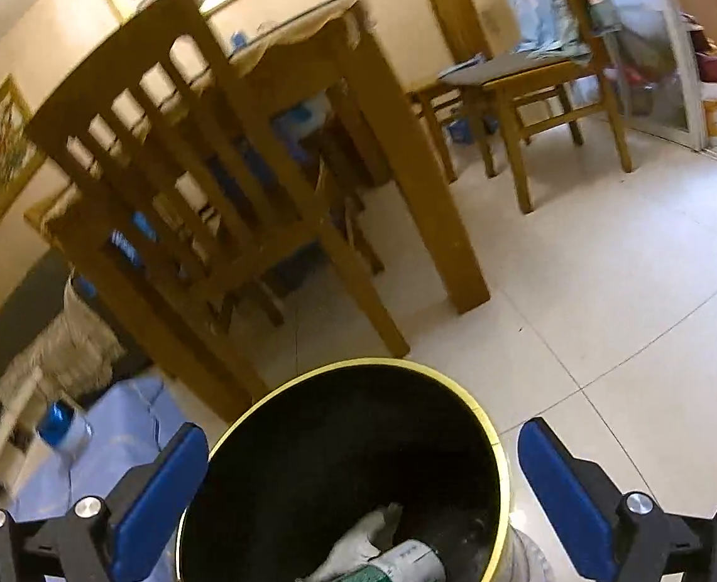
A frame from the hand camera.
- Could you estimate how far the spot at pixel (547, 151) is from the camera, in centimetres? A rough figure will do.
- 137 centimeters.
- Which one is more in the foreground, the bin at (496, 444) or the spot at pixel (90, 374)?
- The bin at (496, 444).
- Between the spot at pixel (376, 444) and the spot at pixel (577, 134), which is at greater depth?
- The spot at pixel (577, 134).
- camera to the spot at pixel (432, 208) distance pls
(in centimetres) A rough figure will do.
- 77 centimeters.
